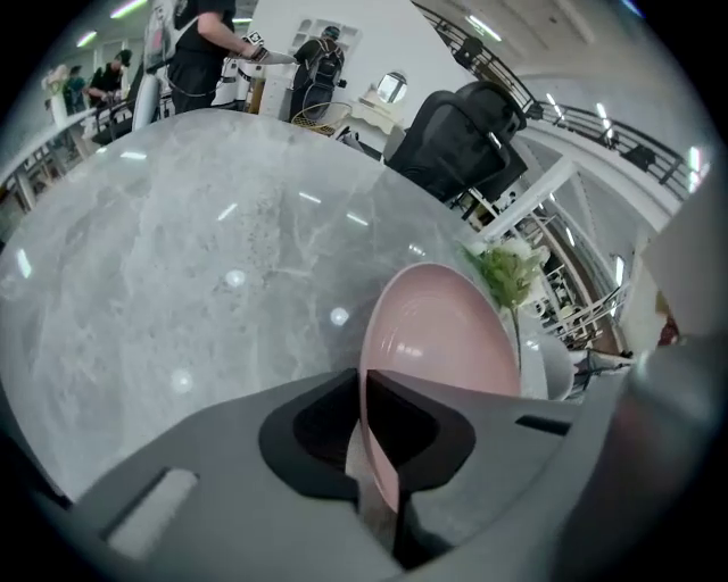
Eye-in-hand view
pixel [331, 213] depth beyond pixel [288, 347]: 9.4 centimeters
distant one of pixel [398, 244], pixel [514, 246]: pixel [514, 246]
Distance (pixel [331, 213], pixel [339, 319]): 14.0 centimeters
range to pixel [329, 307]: 14.3 centimeters
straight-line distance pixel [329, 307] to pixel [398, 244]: 14.5 centimeters
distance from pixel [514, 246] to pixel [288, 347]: 45.0 centimeters
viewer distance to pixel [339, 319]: 14.2 centimeters
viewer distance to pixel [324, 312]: 13.9 centimeters
